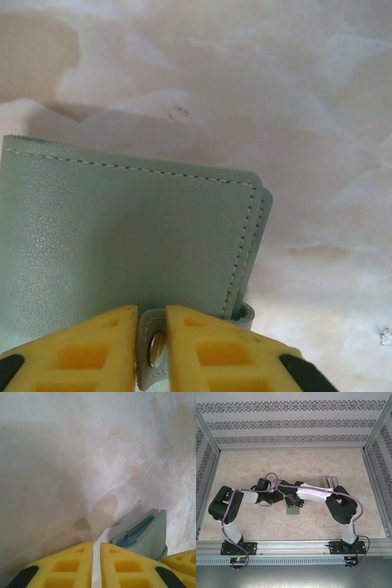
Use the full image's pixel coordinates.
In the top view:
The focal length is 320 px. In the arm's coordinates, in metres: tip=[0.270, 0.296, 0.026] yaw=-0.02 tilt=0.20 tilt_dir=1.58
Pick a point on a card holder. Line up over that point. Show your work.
Card holder: pixel (126, 237)
Spot straight below the gripper: (152, 321)
Error right in the image ~ -0.008 m
Error up in the image ~ 0.026 m
Image right, in the arm's axes = (cos(yaw), sin(yaw)) = (cos(-0.02), sin(-0.02)) = (1.000, -0.020)
Image up, in the arm's axes = (-sin(yaw), cos(yaw)) = (0.020, 1.000)
Move = error right * image right + error up * image up = -0.008 * (1.000, -0.020) + 0.026 * (0.020, 1.000) = (-0.007, 0.026) m
Goal = tip + move = (0.270, 0.296) + (-0.007, 0.026) = (0.263, 0.322) m
Length of the move = sqrt((-0.007)**2 + 0.026**2) = 0.027 m
Lined up already (within 0.02 m)? 0.027 >= 0.02, so no
